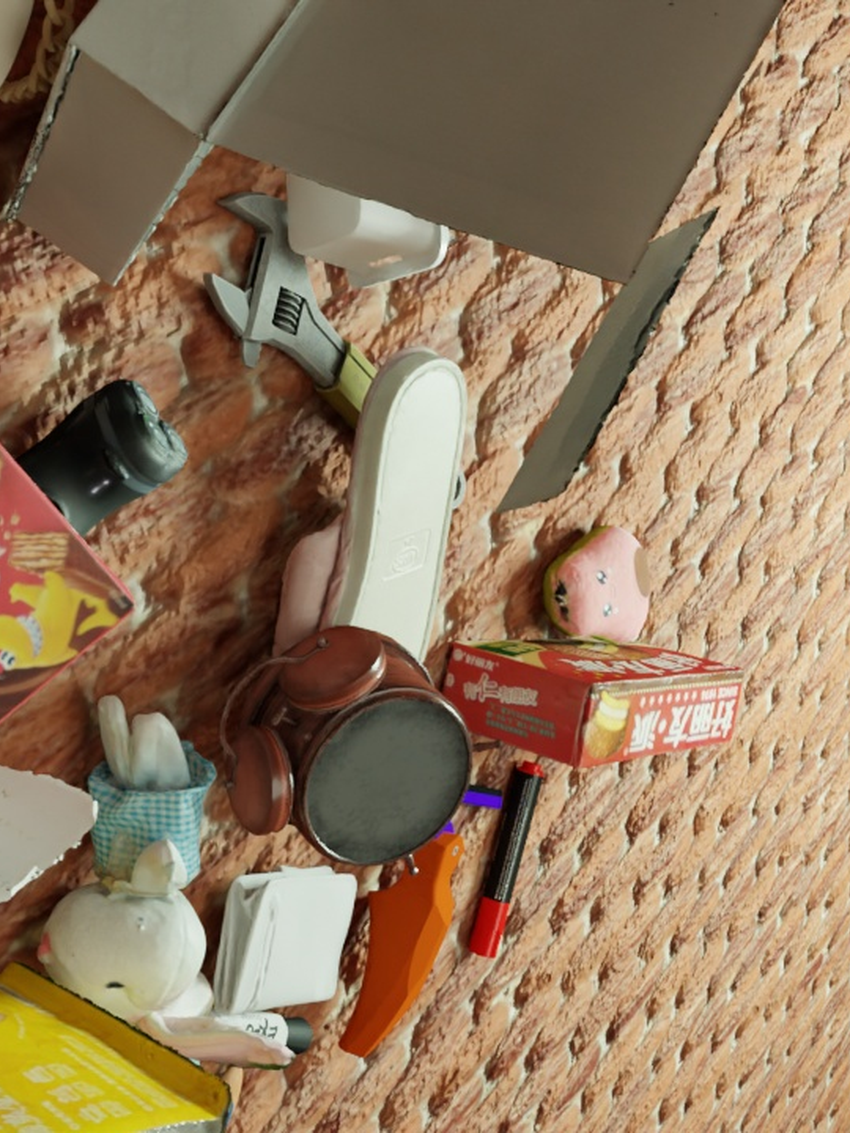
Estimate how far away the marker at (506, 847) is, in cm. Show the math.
Opposite edges: (529, 760), (481, 956)
Actual size across the line of sight ~ 14.9 cm
Size in the image = sqrt((529 - 481)**2 + (956 - 760)**2) = 202 px
Focal length ~ 1440 px
Distance from the camera = focal length * actual size / size in the image = 1440 * 14.9 / 202 = 106.2 cm
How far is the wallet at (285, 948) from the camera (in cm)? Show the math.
Opposite edges: (284, 866), (284, 1008)
Actual size across the line of sight ~ 8.4 cm
Size in the image = 1008 - 866 = 142 px
Distance from the camera = focal length * actual size / size in the image = 1440 * 8.4 / 142 = 85.2 cm
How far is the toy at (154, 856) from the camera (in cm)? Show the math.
Opposite edges: (102, 695), (213, 1064)
Actual size across the line of sight ~ 19.3 cm
Size in the image = sqrt((213 - 102)**2 + (1064 - 695)**2) = 385 px
Distance from the camera = focal length * actual size / size in the image = 1440 * 19.3 / 385 = 72.2 cm
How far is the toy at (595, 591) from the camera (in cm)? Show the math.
Opposite edges: (600, 526), (600, 639)
Actual size across the line of sight ~ 8.2 cm
Size in the image = 639 - 526 = 113 px
Distance from the camera = focal length * actual size / size in the image = 1440 * 8.2 / 113 = 104.5 cm
